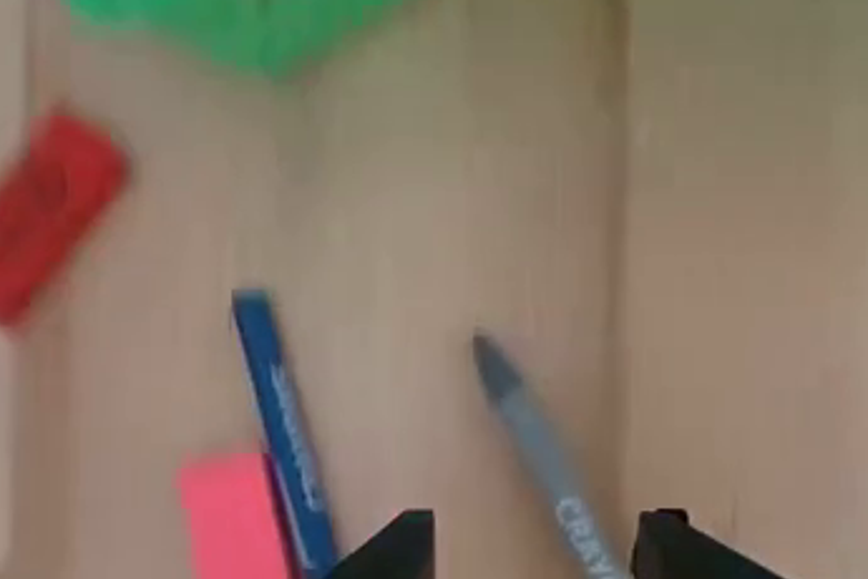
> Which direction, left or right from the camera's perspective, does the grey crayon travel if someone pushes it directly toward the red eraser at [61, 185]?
Left
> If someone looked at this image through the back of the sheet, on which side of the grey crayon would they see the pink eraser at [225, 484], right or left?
Right
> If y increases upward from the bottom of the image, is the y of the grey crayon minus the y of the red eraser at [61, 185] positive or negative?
Negative
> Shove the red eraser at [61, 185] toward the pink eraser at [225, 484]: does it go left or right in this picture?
Right
